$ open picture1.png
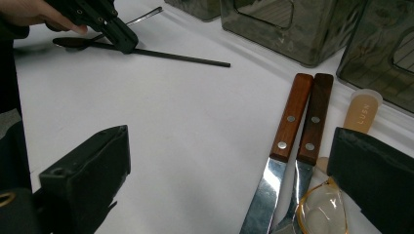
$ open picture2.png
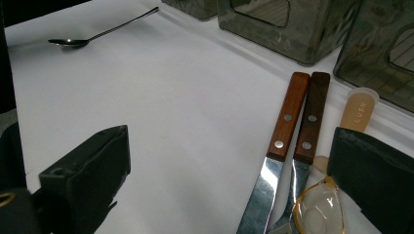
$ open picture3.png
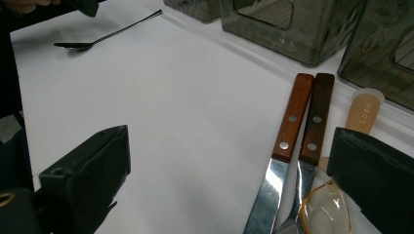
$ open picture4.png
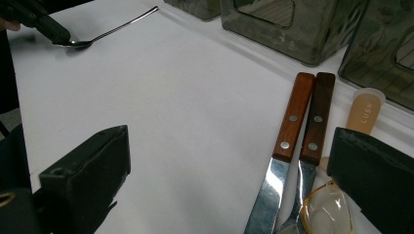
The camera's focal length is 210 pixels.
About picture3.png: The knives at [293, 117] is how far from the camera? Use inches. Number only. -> 6.5
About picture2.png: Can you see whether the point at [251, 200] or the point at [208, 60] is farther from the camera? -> point at [208, 60]
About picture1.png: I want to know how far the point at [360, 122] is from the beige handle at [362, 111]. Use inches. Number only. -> 0.4
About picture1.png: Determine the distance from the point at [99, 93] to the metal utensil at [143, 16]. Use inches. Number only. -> 8.0
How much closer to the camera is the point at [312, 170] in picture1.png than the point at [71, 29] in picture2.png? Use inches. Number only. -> 9.3
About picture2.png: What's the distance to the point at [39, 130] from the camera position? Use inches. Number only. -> 8.3
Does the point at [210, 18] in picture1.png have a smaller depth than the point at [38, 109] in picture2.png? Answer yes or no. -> no
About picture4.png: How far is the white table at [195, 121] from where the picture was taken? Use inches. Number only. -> 7.4
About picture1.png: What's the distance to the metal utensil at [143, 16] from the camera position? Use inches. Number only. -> 14.7
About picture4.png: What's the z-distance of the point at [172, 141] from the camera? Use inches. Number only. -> 7.0
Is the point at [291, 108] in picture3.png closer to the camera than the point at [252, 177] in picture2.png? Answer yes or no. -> no
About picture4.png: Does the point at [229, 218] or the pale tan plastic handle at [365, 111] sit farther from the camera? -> pale tan plastic handle at [365, 111]
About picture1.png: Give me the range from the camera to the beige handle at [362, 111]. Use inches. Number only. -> 6.0
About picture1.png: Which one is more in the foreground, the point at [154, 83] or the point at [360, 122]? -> point at [360, 122]
